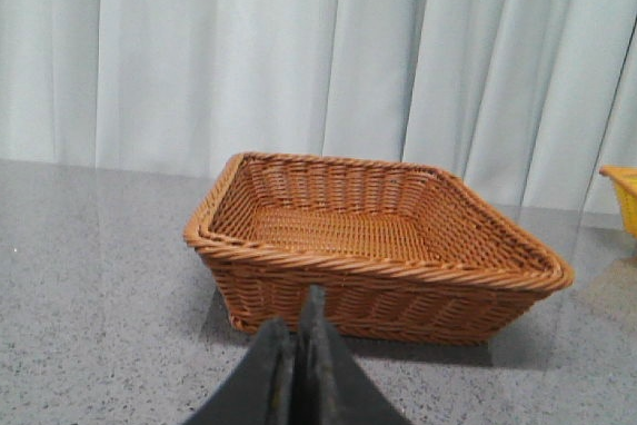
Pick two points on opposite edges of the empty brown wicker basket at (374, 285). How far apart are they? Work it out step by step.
Real size ~ 23.8 cm
Opposite edges: (184, 238), (565, 261)
Size in pixels = sqrt((565 - 184)**2 + (261 - 238)**2) = 382 px
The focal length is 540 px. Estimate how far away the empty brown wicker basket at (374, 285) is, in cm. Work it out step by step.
Depth = focal length * real size / size in pixels = 540 * 23.8 / 382 = 33.6 cm
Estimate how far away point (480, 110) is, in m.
0.77
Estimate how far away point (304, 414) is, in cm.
9.2
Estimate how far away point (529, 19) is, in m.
0.73
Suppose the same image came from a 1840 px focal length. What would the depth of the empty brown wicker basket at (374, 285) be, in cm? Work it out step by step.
Depth = focal length * real size / size in pixels = 1840 * 23.8 / 382 = 114.6 cm
